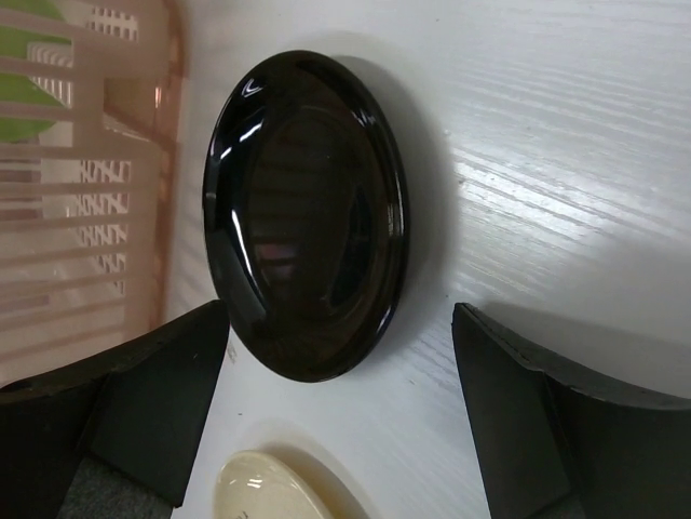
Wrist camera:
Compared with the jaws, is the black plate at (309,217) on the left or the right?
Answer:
Left
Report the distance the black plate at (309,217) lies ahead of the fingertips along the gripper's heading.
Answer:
2.4 inches
